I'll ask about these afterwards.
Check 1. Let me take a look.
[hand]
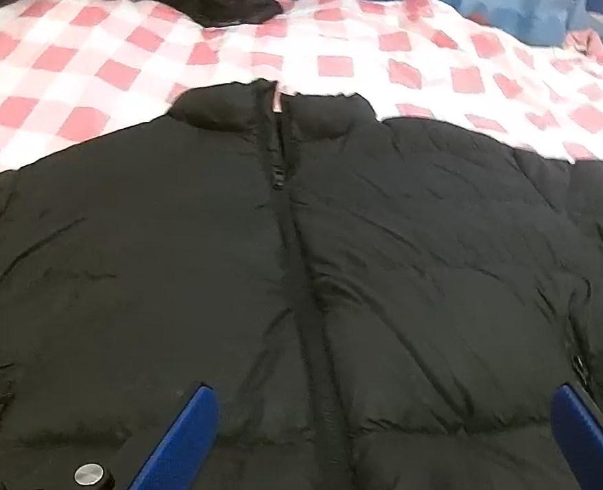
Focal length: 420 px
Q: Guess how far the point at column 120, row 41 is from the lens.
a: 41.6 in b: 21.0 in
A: b
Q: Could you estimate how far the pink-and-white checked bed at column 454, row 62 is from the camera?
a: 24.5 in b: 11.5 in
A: a
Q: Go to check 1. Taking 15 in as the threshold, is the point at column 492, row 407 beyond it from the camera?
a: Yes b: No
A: b
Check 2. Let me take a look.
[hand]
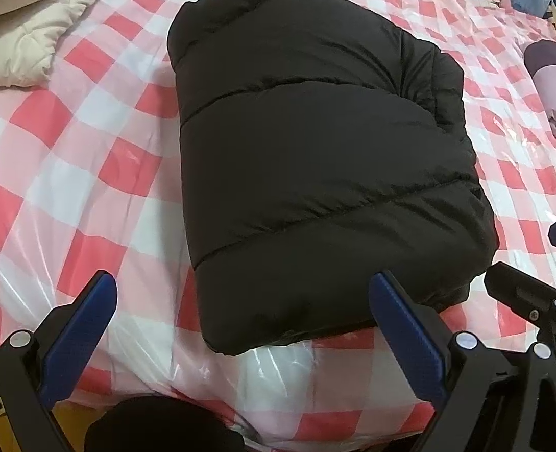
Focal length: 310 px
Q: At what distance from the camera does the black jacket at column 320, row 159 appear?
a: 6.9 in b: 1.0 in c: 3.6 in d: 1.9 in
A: a
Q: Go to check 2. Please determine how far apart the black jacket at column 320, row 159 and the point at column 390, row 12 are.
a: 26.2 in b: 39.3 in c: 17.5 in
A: a
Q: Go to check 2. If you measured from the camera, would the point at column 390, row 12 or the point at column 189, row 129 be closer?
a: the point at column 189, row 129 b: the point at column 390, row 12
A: a
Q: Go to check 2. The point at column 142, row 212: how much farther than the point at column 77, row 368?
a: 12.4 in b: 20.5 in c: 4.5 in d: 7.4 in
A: d
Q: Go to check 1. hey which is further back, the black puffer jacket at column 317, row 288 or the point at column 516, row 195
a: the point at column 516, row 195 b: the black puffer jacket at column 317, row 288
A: a
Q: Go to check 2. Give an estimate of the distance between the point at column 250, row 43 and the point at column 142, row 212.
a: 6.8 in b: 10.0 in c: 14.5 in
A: a
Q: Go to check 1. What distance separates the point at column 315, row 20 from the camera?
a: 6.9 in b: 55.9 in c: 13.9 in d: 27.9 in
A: d
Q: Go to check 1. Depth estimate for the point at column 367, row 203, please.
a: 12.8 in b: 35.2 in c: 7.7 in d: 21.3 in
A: a
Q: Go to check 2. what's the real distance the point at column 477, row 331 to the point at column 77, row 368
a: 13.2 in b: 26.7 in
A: a
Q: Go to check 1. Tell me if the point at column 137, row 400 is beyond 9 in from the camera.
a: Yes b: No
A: b
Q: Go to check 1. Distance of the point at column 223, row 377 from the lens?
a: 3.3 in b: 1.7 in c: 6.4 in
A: c
